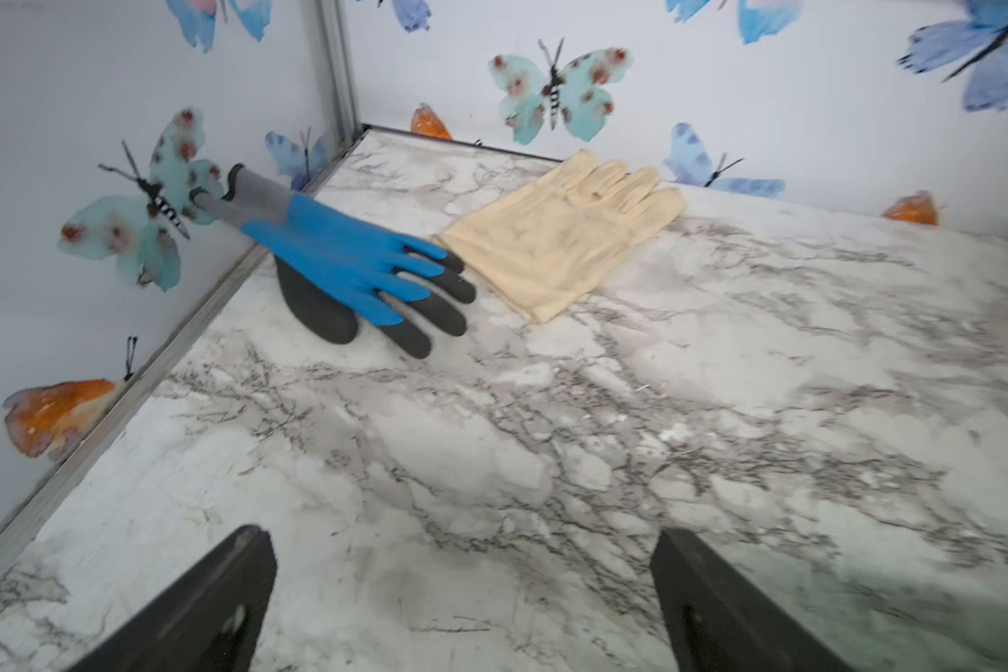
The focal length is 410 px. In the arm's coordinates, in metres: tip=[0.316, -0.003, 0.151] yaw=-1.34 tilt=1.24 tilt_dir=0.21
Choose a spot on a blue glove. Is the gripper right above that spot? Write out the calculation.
Blue glove: at (352, 252)
Spot straight below the gripper: (446, 643)
Gap right in the image ≈ -0.080 m
Gap up in the image ≈ 0.231 m
Image right, in the arm's axes = (cos(yaw), sin(yaw)) = (cos(-1.34), sin(-1.34)) = (0.229, -0.973)
Image up, in the arm's axes = (-sin(yaw), cos(yaw)) = (0.973, 0.229)
Move = gap right · image right + gap up · image up = -0.080 · (0.229, -0.973) + 0.231 · (0.973, 0.229) = (0.206, 0.131) m
Target = tip + move = (0.316, -0.003) + (0.206, 0.131) = (0.522, 0.128) m
Length of the move = √(0.206² + 0.131²) = 0.244 m
Lined up (within 0.02 m)? 0.244 ≥ 0.02, so no
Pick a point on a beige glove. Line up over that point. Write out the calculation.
Beige glove: at (560, 233)
Spot straight below the gripper: (446, 643)
Gap right in the image ≈ 0.101 m
Gap up in the image ≈ 0.284 m
Image right, in the arm's axes = (cos(yaw), sin(yaw)) = (cos(-1.34), sin(-1.34)) = (0.229, -0.973)
Image up, in the arm's axes = (-sin(yaw), cos(yaw)) = (0.973, 0.229)
Move = gap right · image right + gap up · image up = 0.101 · (0.229, -0.973) + 0.284 · (0.973, 0.229) = (0.299, -0.033) m
Target = tip + move = (0.316, -0.003) + (0.299, -0.033) = (0.615, -0.036) m
Length of the move = √(0.299² + (-0.033)²) = 0.301 m
Lined up already (within 0.02 m)? 0.301 ≥ 0.02, so no
